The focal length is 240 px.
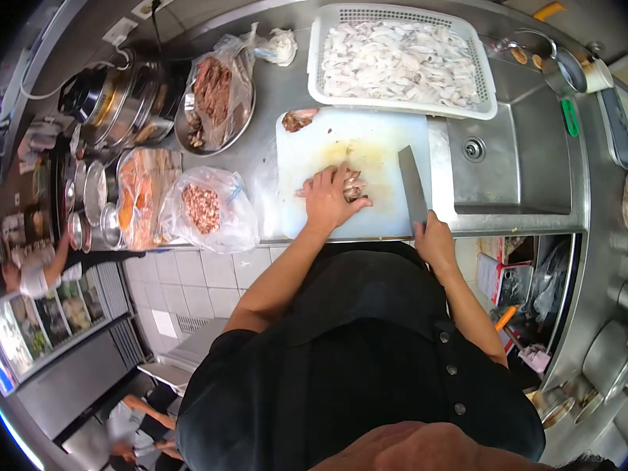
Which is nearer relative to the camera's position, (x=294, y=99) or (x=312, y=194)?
(x=312, y=194)

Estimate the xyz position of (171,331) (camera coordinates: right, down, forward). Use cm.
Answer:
(-153.4, 100.5, 209.8)

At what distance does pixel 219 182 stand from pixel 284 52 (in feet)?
1.373

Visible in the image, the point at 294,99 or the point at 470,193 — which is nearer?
the point at 294,99

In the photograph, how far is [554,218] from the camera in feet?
1.582

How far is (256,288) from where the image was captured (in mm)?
463

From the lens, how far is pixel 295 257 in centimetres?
49.3

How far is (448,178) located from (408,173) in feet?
0.467

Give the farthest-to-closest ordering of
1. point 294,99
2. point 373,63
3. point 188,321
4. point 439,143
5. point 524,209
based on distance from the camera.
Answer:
1. point 188,321
2. point 524,209
3. point 294,99
4. point 439,143
5. point 373,63

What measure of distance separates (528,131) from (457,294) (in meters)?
0.964

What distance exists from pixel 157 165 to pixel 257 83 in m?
0.393

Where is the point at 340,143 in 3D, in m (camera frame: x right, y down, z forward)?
(0.065, -0.233, 0.575)

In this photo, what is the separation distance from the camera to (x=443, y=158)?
556mm

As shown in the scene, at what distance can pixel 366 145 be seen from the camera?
56.5 cm

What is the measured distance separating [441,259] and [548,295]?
1155mm

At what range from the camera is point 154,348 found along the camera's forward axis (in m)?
2.327

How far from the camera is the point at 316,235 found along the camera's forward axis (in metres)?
0.522

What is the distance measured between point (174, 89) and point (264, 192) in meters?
0.458

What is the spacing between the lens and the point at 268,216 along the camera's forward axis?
68.3 cm

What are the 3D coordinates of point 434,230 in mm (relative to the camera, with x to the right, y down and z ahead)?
(248, -10, 454)

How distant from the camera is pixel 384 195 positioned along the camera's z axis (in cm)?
57.2

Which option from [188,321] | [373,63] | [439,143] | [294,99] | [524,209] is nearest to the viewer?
[373,63]

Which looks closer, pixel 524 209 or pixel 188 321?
pixel 524 209
